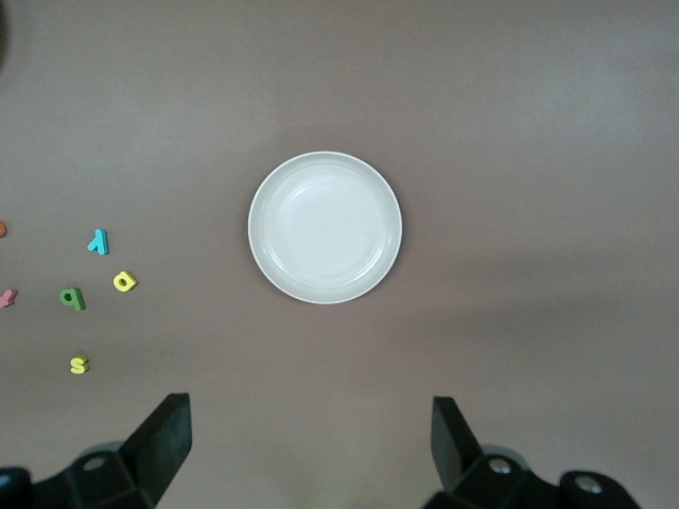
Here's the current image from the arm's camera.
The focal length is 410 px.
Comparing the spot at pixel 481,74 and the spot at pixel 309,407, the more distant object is the spot at pixel 309,407.
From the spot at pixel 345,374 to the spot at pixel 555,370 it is 30.3 cm.
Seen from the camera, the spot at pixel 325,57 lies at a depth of 51.7 cm.
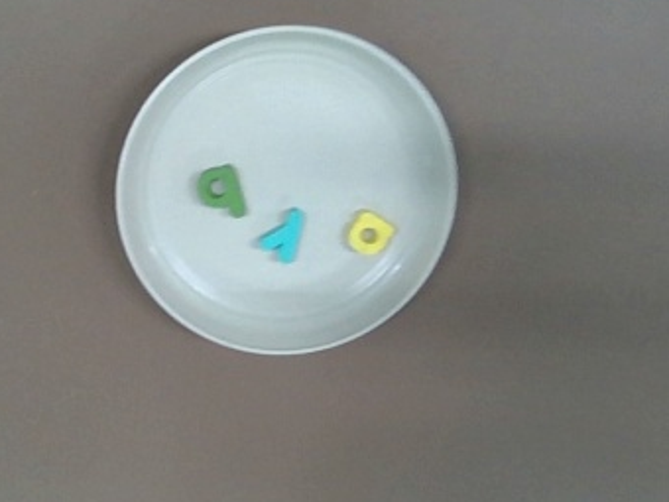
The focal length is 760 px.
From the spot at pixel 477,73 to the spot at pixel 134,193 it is 21.5 cm.
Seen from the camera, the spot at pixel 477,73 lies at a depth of 46.5 cm.
